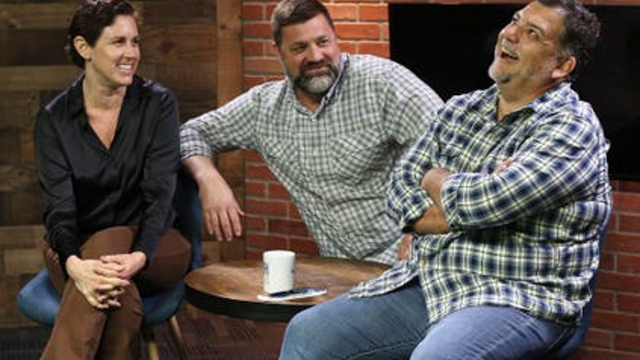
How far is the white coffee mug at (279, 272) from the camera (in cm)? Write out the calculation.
Edges: (278, 249), (278, 294)
Real span ≈ 11.5 cm
Apparent span = 294 − 249 = 45 px
Focal length ≈ 1420 px
Distance from the camera = focal length × real span ÷ apparent span = 1420 × 11.5 ÷ 45 = 362.9 cm
